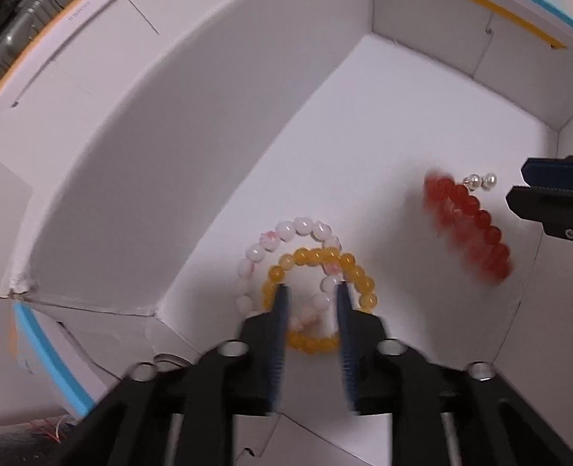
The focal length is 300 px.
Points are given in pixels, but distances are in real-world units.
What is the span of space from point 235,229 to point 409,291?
0.407ft

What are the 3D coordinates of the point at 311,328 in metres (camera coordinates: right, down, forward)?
(0.015, 0.059, 0.174)

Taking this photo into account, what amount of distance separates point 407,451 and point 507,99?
298mm

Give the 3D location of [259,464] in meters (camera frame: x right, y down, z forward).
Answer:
(-0.014, 0.101, 0.100)

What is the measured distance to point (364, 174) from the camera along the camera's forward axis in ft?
0.663

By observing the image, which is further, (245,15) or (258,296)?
(258,296)

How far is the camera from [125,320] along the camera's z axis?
159 millimetres

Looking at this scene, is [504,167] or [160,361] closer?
[160,361]

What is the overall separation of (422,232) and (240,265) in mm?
124

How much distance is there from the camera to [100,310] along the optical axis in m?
0.143

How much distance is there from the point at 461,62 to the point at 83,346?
34.2 centimetres

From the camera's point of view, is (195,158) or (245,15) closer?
(245,15)

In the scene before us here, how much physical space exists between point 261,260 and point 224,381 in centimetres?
12.7

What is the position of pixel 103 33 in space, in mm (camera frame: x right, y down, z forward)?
(-208, -213, 223)

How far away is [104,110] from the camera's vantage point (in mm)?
98

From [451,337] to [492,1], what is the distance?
25.3cm

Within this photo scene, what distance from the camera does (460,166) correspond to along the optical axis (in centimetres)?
19.2

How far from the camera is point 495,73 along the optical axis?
0.189m

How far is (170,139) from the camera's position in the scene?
13.4 cm

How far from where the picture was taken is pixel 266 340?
8.7cm

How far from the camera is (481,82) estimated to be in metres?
0.209
